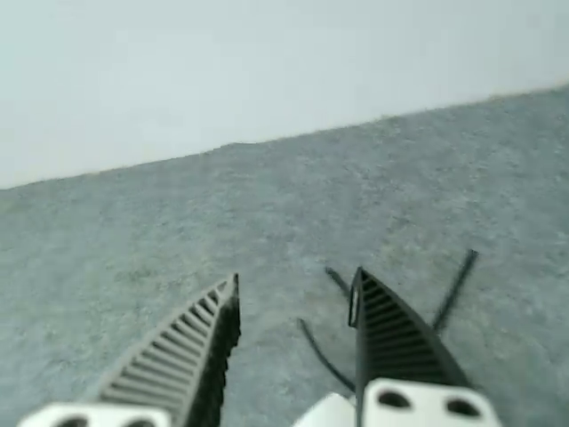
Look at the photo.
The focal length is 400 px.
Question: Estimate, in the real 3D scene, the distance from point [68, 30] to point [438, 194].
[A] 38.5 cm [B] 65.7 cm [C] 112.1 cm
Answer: [A]

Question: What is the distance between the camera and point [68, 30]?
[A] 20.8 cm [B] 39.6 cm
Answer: [B]

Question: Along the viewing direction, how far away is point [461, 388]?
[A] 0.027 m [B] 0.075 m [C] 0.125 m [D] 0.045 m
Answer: [B]

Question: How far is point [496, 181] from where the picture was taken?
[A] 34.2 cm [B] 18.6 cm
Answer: [A]

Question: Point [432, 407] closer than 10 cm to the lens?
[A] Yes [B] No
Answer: [A]

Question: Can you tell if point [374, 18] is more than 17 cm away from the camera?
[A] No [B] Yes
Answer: [B]

